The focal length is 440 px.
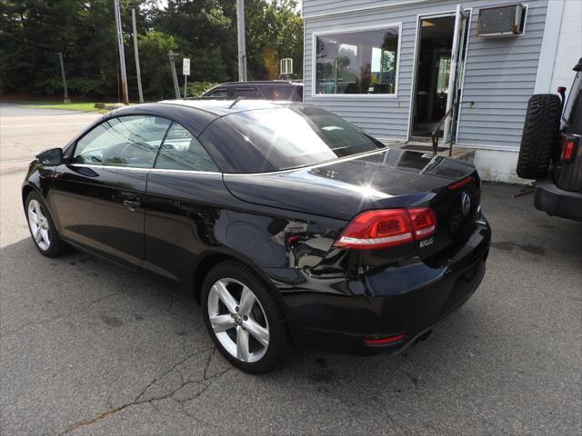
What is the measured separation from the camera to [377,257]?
2055 mm

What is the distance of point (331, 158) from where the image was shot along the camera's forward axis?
282 cm

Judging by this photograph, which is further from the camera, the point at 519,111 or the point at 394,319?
the point at 519,111

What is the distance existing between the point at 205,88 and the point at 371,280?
137 feet

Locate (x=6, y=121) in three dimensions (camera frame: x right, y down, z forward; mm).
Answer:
(-13393, -4564, 20547)

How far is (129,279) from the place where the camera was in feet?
12.7

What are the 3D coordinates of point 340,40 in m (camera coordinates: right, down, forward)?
(1.06, -3.81, 9.34)

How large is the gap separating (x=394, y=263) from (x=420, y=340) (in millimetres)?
461

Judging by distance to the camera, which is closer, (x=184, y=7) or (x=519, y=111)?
(x=519, y=111)

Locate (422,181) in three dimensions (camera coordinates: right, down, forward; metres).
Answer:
(0.71, -0.20, 2.37)

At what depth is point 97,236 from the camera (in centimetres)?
347

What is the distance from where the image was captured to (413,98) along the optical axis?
27.8 feet

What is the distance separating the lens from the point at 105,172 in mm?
3273

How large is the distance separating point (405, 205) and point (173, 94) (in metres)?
47.0

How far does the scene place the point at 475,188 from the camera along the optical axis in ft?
9.15

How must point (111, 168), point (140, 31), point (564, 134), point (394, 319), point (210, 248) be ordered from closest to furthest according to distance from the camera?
1. point (394, 319)
2. point (210, 248)
3. point (111, 168)
4. point (564, 134)
5. point (140, 31)

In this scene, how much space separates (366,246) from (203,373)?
1303 mm

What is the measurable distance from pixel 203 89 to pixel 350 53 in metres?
33.6

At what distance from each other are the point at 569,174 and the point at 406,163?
190cm

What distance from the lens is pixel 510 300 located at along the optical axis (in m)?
3.42

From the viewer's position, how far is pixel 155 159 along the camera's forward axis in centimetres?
296

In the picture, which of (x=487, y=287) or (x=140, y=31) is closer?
(x=487, y=287)

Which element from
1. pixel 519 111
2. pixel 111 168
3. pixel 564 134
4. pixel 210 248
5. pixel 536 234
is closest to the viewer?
pixel 210 248
